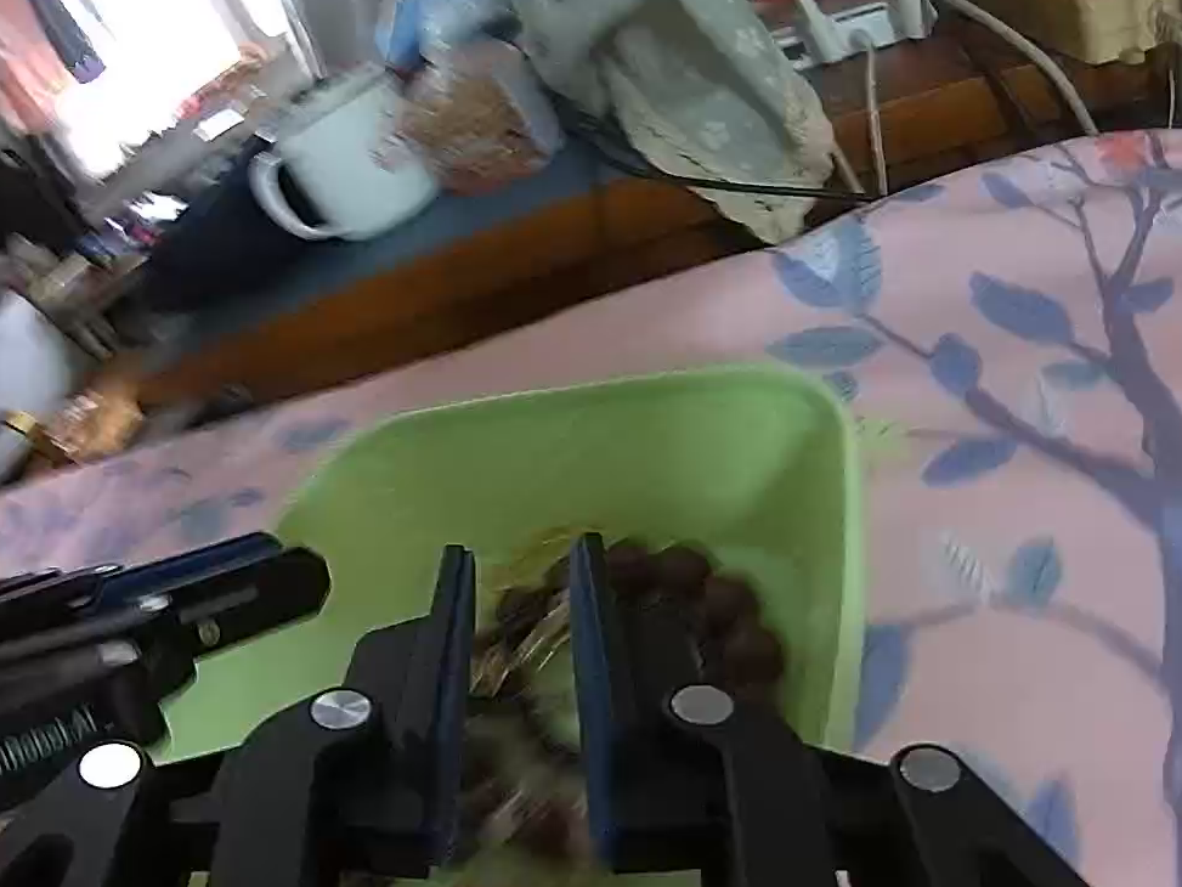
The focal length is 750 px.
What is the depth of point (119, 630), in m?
0.113
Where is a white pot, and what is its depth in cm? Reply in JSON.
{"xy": [339, 145], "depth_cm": 41.1}
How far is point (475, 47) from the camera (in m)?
0.388
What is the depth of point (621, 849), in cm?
6.5
